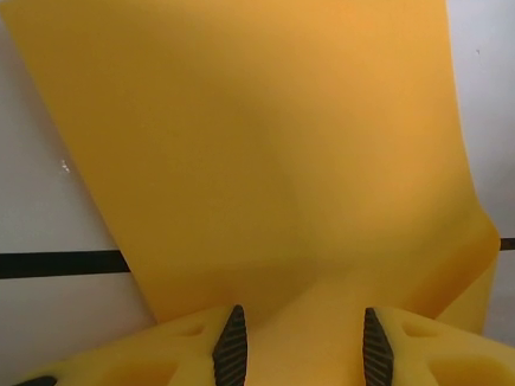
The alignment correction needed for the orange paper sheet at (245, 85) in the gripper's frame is 12 millimetres left and 44 millimetres up.
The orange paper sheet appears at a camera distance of 92 millimetres.
